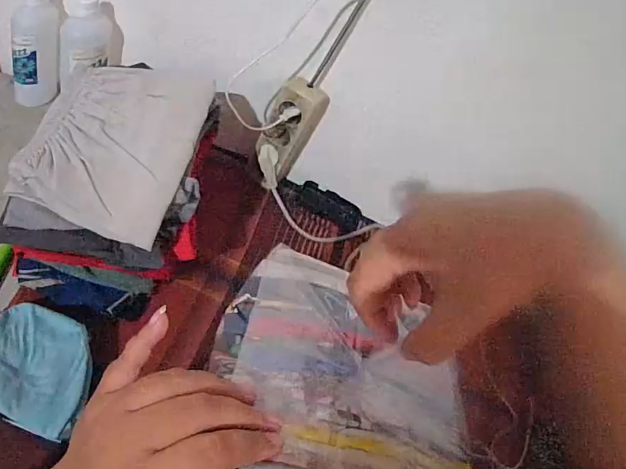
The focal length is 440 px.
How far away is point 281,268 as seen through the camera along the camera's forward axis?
301 millimetres

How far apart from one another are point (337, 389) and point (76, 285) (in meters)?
0.34

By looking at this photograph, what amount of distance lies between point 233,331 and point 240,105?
19.30 inches

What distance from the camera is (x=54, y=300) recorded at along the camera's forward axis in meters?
0.44

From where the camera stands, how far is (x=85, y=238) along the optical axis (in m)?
0.38

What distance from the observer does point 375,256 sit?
0.22 metres

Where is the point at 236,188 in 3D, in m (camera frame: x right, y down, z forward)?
(-0.122, -0.076, 0.692)

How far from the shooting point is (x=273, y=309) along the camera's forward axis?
0.27 m

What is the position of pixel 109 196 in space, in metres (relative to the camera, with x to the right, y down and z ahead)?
(-0.192, -0.042, 0.382)

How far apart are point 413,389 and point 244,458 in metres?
0.14

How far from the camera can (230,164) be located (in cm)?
71.3

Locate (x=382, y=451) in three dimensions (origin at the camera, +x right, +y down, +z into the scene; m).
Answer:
(0.042, 0.122, 0.223)

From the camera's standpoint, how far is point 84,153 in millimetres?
382

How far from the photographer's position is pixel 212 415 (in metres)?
0.18

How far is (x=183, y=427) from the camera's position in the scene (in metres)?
0.17
